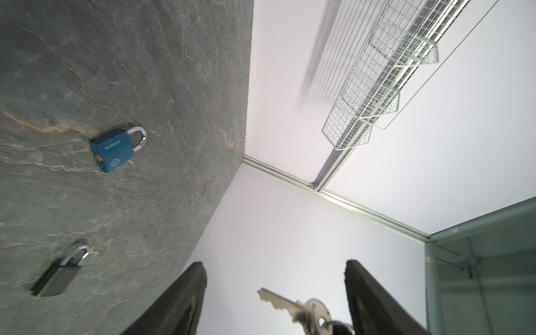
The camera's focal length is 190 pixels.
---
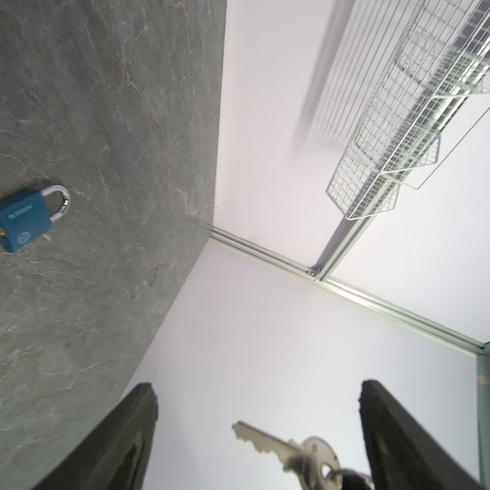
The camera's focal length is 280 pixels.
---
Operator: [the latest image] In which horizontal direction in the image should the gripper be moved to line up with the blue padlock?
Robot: Left.
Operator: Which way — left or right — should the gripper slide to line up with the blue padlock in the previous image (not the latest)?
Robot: Left.
